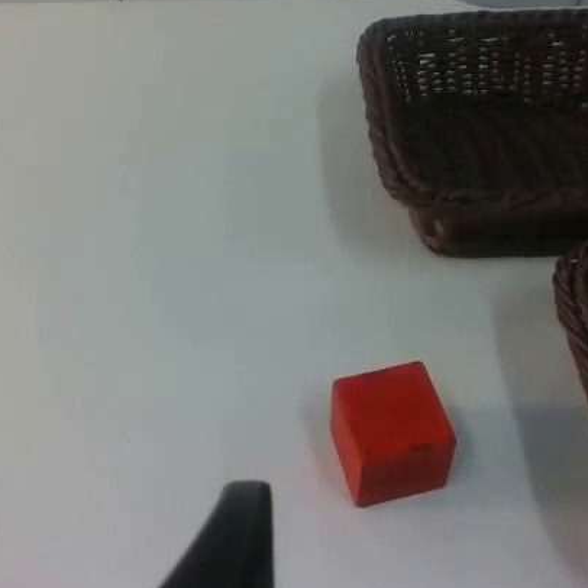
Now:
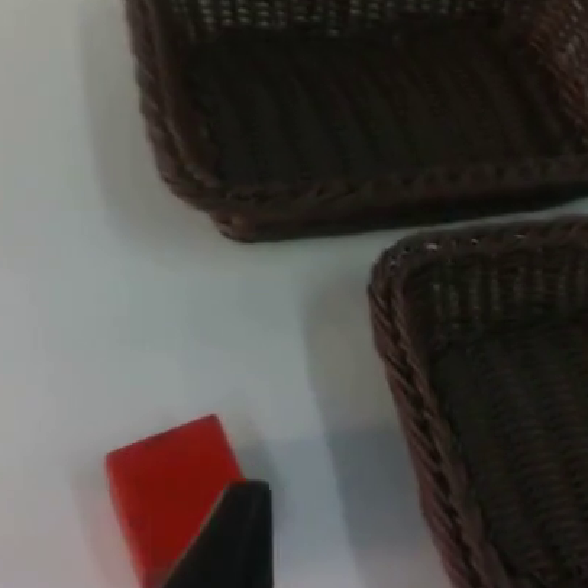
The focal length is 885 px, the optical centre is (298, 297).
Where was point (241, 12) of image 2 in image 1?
[449, 81]
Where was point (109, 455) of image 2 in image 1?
[335, 381]
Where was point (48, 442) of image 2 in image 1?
[280, 390]
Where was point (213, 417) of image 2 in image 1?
[419, 363]
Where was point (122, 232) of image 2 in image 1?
[343, 244]
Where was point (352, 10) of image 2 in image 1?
[544, 81]
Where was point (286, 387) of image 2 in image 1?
[477, 368]
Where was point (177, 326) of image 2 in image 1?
[385, 315]
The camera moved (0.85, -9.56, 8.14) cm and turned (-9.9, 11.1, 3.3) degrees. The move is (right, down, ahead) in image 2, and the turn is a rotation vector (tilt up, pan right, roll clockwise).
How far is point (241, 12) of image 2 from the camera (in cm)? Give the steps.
Same point in image 1: (449, 81)
Lens distortion: small
With the camera's turn undone = (449, 81) rotated by (9.9, -11.1, -3.3) degrees = (262, -90)
Shift in y = -90 - 12 = -102 px
Pixels from centre = -90 - 297 = -387 px
Depth = (focal length * move down - pixels from centre * move ahead) / shift = (885 * (-9.56) - (-387) * 8.14) / (-102) = (-8460.6 - (-3150.18)) / (-102) = -5310.42 / (-102) = 52.1 cm
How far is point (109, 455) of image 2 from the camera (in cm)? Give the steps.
Same point in image 1: (335, 381)
Lens distortion: small
With the camera's turn undone = (335, 381) rotated by (9.9, -11.1, -3.3) degrees = (163, 230)
Shift in y = 230 - 455 = -225 px
Pixels from centre = 230 - 297 = -67 px
Depth = (focal length * move down - pixels from centre * move ahead) / shift = (885 * (-9.56) - (-67) * 8.14) / (-225) = (-8460.6 - (-545.38)) / (-225) = -7915.22 / (-225) = 35.2 cm
